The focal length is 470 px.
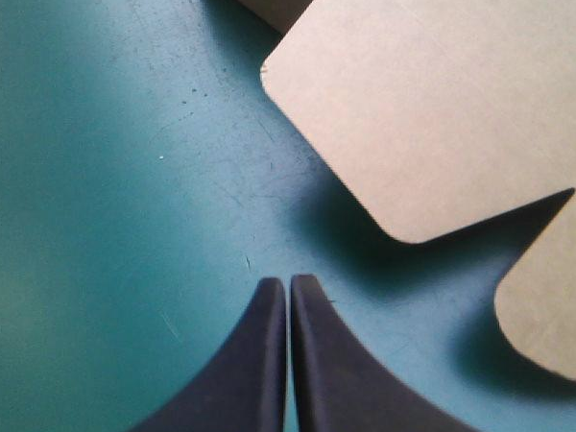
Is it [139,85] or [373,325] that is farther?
[139,85]

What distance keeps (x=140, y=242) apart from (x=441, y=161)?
0.606 feet

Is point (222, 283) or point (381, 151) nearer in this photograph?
point (381, 151)

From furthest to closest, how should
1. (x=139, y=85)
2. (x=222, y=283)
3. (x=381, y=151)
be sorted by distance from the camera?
1. (x=139, y=85)
2. (x=222, y=283)
3. (x=381, y=151)

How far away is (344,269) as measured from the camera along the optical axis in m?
0.281

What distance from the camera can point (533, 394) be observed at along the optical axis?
0.245 meters

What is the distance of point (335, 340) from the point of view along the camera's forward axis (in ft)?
0.285

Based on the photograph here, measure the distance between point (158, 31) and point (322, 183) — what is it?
20.4 cm

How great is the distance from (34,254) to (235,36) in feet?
0.736

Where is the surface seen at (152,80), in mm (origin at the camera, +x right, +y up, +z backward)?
(-105, 106, -363)

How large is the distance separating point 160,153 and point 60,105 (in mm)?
95

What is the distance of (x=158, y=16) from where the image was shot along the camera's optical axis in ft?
1.311

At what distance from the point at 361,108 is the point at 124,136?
19.0 centimetres

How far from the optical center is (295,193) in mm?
307

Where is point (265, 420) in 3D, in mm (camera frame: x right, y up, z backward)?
(-3, -26, -63)

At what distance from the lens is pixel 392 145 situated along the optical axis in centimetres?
21.7

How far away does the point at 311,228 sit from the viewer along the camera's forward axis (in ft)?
0.967

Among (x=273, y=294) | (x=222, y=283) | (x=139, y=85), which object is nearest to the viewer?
(x=273, y=294)

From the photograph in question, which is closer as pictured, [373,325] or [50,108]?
[373,325]

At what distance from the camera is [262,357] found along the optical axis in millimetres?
82

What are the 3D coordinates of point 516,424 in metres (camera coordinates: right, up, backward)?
(0.109, -0.100, -0.239)

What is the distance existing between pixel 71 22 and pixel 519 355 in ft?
1.357

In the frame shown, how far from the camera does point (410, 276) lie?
27.7 centimetres
